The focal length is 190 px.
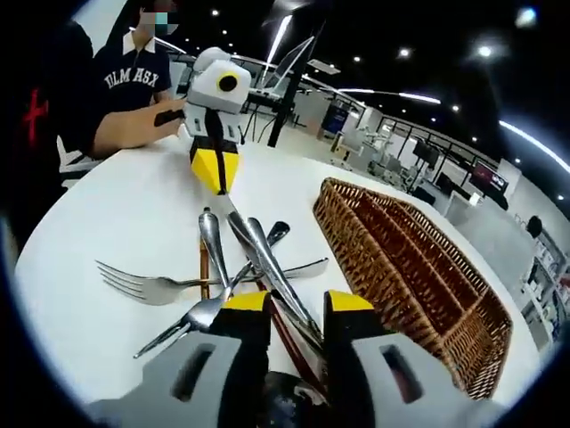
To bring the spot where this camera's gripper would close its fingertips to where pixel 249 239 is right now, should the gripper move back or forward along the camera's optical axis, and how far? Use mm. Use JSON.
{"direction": "forward", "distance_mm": 23}

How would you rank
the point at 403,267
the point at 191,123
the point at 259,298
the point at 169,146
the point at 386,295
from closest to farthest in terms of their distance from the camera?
the point at 259,298
the point at 386,295
the point at 191,123
the point at 403,267
the point at 169,146

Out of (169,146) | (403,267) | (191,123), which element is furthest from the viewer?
(169,146)

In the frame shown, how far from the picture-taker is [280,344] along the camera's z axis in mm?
103

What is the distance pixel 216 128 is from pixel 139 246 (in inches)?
5.94

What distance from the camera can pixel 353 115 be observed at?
477.1 cm

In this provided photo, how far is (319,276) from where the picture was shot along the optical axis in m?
0.173

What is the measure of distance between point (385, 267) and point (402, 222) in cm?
20.4

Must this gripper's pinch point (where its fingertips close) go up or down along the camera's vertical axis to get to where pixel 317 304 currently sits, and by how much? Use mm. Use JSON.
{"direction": "down", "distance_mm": 26}

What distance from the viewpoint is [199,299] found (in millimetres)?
109

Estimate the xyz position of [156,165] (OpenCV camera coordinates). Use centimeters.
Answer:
(-21.2, -6.6, 22.6)

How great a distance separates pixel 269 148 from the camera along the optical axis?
0.512m

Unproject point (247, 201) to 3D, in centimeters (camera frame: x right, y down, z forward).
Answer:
(-6.2, -1.0, 24.1)

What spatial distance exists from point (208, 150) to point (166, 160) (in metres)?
0.151

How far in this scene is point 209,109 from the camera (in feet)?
0.627

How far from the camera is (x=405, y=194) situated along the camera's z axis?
27.17 inches

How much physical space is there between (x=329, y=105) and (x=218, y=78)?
546.9 centimetres

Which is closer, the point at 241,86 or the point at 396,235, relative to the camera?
the point at 241,86

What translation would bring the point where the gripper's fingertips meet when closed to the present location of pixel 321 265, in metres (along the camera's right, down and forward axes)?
(0.015, 0.001, 0.053)

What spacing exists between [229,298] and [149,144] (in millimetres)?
345

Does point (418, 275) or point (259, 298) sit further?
point (418, 275)

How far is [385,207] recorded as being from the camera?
0.337 metres

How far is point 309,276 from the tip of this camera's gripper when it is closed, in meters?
0.042

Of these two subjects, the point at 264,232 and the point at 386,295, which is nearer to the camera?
the point at 386,295

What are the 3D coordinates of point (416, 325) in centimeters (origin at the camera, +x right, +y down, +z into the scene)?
(8.7, 8.3, 9.4)

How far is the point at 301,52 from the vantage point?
1.461 feet

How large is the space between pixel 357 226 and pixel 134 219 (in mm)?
225
